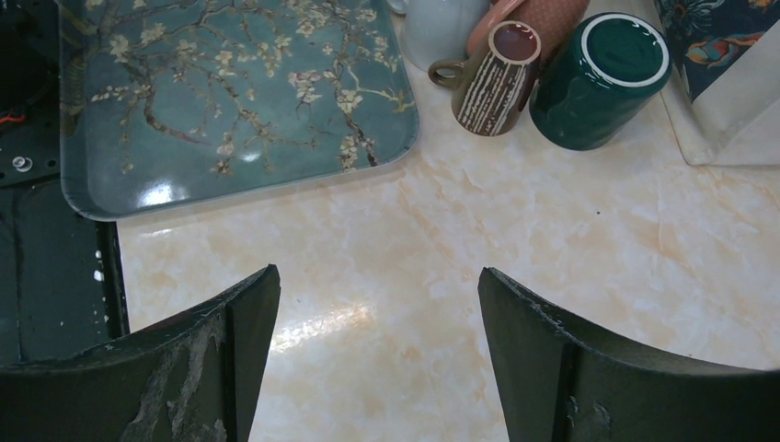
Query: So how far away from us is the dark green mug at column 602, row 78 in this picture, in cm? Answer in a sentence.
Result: Along the camera's viewing axis, the dark green mug at column 602, row 78 is 29.9cm out.
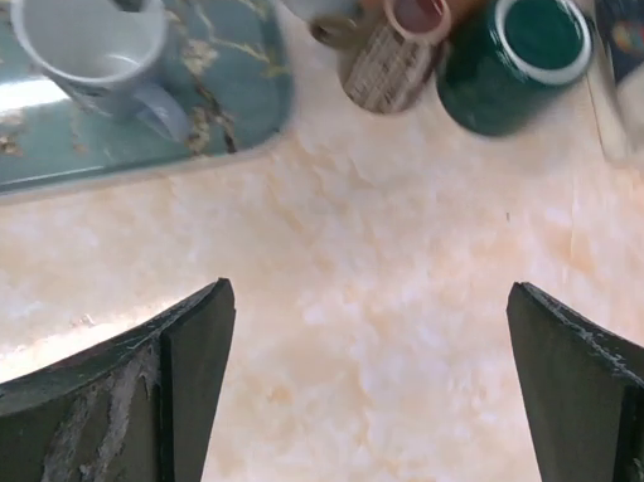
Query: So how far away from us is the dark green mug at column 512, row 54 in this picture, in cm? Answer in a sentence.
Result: Along the camera's viewing axis, the dark green mug at column 512, row 54 is 34.5cm out.
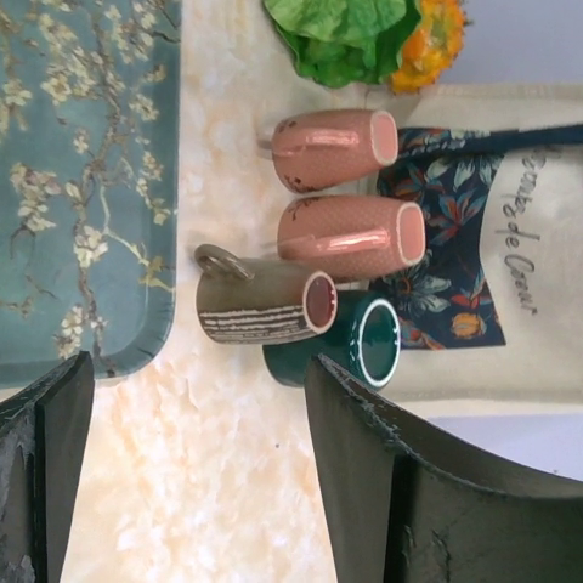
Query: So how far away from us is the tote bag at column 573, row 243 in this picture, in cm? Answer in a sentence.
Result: Along the camera's viewing axis, the tote bag at column 573, row 243 is 36.2cm out.
